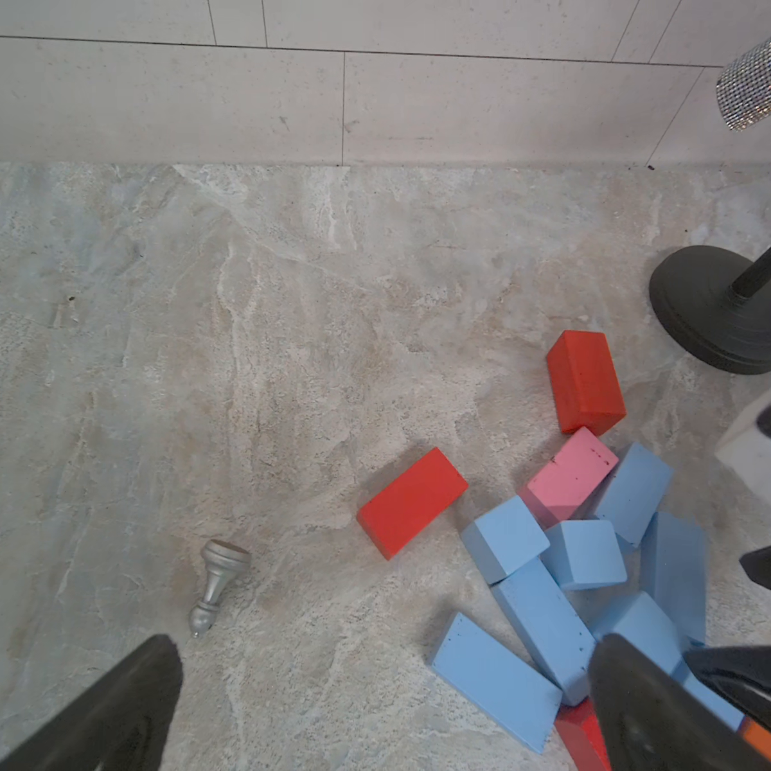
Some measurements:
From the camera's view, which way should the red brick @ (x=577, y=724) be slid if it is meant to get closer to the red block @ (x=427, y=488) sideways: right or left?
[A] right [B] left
B
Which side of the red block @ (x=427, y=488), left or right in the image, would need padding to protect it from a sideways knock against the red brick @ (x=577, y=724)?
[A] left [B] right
B
